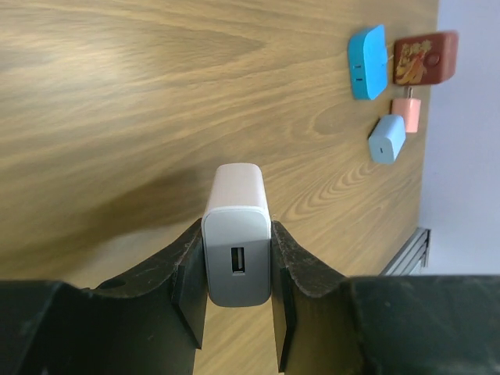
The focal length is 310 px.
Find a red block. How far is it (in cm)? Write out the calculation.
Pixel: (426, 56)
Edges: (394, 58), (456, 58)
Span in pixels = 456 - 394 = 62 px
Actual span ≈ 7.0 cm
Distance from the camera = focal length · actual span / span in pixels = 310 · 7.0 / 62 = 35.0 cm
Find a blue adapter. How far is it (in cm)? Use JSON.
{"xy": [367, 51], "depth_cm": 28.7}
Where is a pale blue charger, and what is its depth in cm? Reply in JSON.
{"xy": [387, 138], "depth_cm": 34.1}
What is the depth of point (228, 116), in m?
0.195
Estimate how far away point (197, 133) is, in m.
0.180
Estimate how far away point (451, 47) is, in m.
0.346
